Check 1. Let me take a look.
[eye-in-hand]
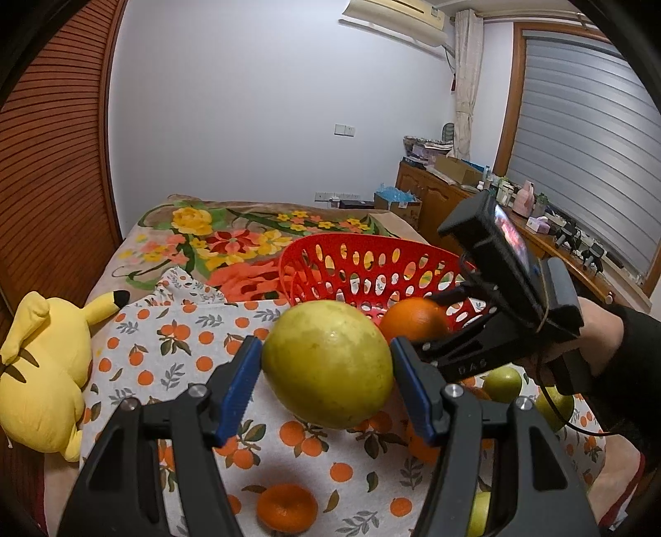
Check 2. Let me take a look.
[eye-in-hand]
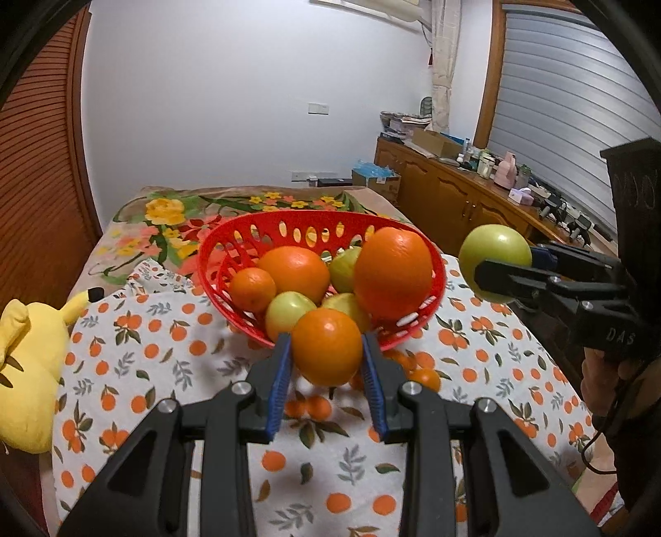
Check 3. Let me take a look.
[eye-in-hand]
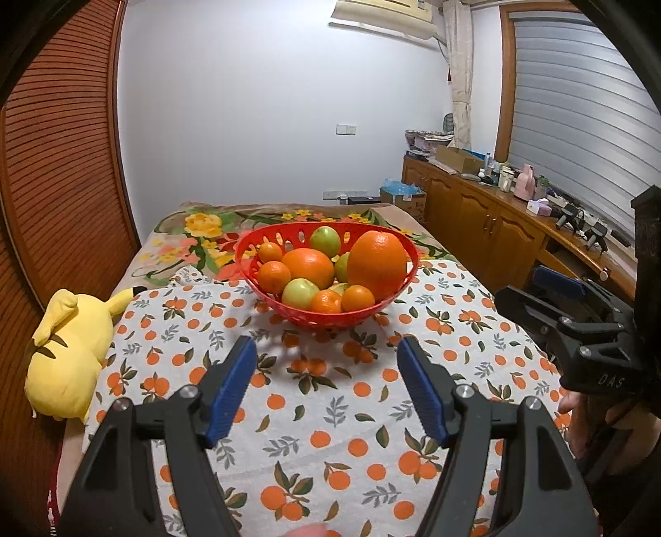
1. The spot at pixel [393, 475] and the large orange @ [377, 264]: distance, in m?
approx. 0.234 metres
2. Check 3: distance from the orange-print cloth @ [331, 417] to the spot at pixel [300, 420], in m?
approx. 0.033 metres
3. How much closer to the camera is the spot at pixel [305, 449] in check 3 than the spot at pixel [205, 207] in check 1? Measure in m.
0.908 metres
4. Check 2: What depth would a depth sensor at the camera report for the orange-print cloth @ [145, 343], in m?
approx. 0.239 metres
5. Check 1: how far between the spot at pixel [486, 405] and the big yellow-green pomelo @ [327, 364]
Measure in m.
approx. 0.064 metres
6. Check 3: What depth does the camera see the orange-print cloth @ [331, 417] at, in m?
approx. 0.245 metres
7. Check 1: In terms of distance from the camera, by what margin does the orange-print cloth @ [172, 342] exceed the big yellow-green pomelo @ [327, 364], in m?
approx. 0.169 metres
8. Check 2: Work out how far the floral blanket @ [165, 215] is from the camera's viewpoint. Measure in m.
approx. 0.947 metres
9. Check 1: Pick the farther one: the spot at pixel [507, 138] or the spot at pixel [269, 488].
the spot at pixel [507, 138]
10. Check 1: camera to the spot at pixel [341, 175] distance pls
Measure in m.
approx. 2.103 metres
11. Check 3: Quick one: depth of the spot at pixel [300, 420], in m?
approx. 0.241 metres
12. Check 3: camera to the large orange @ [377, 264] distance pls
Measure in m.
approx. 0.289 metres
